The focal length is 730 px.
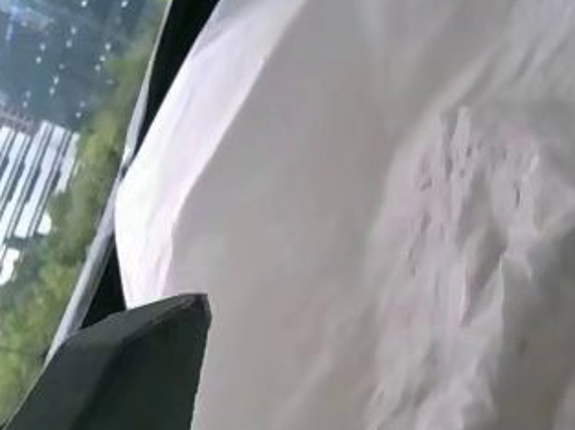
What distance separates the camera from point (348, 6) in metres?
0.216

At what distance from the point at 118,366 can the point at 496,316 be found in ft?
0.220

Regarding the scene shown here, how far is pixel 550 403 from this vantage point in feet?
0.351

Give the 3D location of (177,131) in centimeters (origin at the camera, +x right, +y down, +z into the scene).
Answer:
(-4.0, -3.0, 27.7)

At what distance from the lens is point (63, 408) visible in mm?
66

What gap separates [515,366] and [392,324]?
4.3cm

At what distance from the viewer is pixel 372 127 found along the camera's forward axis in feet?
0.650

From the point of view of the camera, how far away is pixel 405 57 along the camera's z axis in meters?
0.196

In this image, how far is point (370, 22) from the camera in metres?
0.210

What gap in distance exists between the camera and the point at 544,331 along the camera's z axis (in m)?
0.111

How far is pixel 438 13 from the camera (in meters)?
0.190

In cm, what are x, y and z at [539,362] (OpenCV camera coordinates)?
(4.0, 2.4, 11.0)

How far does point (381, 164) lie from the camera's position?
0.192m

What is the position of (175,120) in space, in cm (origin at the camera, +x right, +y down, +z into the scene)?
(-4.2, -3.6, 28.6)
